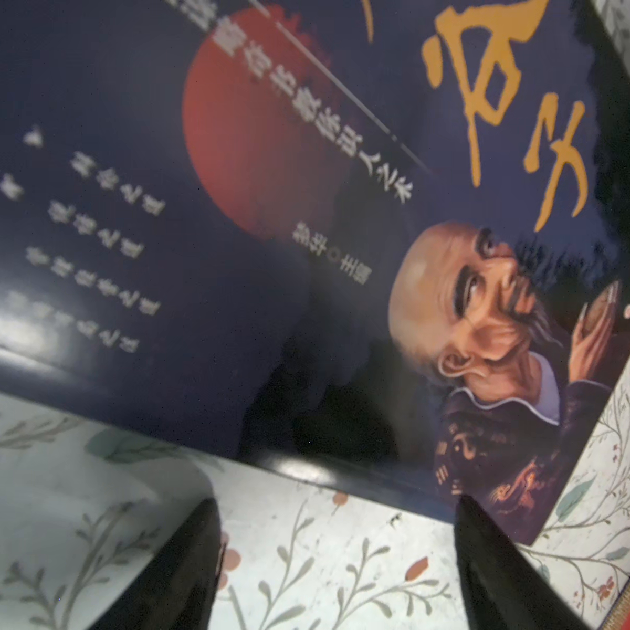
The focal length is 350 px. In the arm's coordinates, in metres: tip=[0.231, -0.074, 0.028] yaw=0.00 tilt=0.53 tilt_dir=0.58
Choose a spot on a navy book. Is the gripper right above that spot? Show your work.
Navy book: pixel (157, 218)
Where the gripper would land: (312, 480)
Offset right in the picture ≈ -0.037 m
Offset up in the picture ≈ 0.072 m
Picture right, in the arm's axes = (cos(yaw), sin(yaw)) = (cos(0.00), sin(0.00)) = (1.000, 0.000)
Picture up, in the arm's axes = (-sin(yaw), cos(yaw)) = (0.000, 1.000)
Move = offset right × picture right + offset up × picture up = -0.037 × (1.000, 0.000) + 0.072 × (0.000, 1.000) = (-0.037, 0.072) m
Goal = tip + move = (0.231, -0.074) + (-0.037, 0.072) = (0.194, -0.002) m
Distance to move = √((-0.037)² + 0.072²) = 0.081 m
Lined up (within 0.02 m)? 0.081 ≥ 0.02, so no
